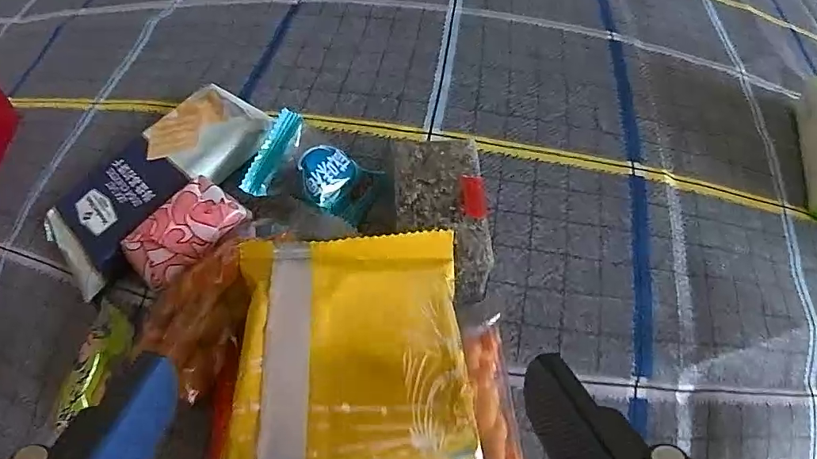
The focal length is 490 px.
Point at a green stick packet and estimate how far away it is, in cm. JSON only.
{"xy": [93, 369], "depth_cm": 16.7}
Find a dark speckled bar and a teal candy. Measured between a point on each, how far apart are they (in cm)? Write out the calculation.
Dark speckled bar: pixel (441, 210), depth ~ 17.8 cm
Teal candy: pixel (330, 178), depth ~ 19.6 cm
Gap in the image plane ~ 4.4 cm
Depth gap = 19.6 - 17.8 = 1.8 cm
Straight-line distance = sqrt(gap in the image plane**2 + depth gap**2) = sqrt(4.4**2 + 1.8**2) = 4.8 cm
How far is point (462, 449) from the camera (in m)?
0.11
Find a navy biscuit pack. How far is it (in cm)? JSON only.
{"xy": [128, 198], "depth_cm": 20.9}
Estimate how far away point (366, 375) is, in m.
0.12
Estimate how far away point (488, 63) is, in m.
0.26
